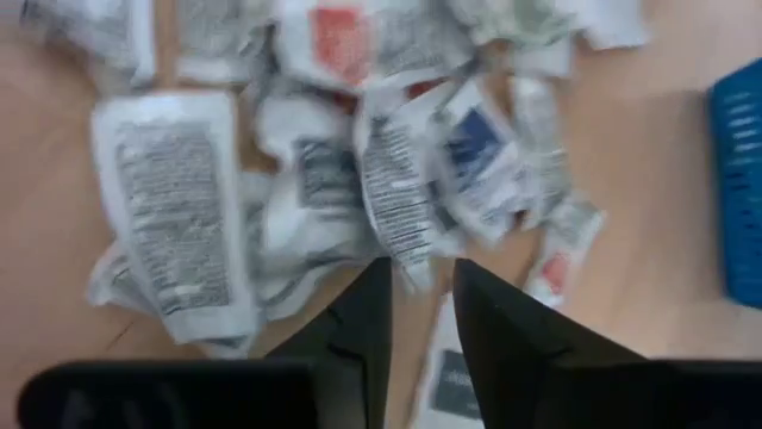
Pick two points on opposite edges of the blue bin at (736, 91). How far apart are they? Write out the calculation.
Actual size ≈ 12.4 cm
Opposite edges: (735, 73), (735, 298)
Size in the image = 298 − 73 = 225 px
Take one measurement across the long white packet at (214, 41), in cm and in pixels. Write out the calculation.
Actual size ≈ 2.3 cm
Opposite edges: (180, 41), (267, 41)
Size in the image = 267 − 180 = 87 px
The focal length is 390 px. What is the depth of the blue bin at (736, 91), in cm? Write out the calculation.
Distance = focal length × actual size ÷ size in the image = 390 × 12.4 ÷ 225 = 21.5 cm
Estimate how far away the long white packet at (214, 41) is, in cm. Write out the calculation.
Distance = focal length × actual size ÷ size in the image = 390 × 2.3 ÷ 87 = 10.3 cm
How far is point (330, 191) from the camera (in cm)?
10.7
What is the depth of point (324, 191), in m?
0.105
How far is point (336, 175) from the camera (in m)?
0.109
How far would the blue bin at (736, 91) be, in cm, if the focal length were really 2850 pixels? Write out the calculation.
Distance = focal length × actual size ÷ size in the image = 2850 × 12.4 ÷ 225 = 157.1 cm
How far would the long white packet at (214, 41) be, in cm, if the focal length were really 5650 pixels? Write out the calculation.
Distance = focal length × actual size ÷ size in the image = 5650 × 2.3 ÷ 87 = 149.4 cm
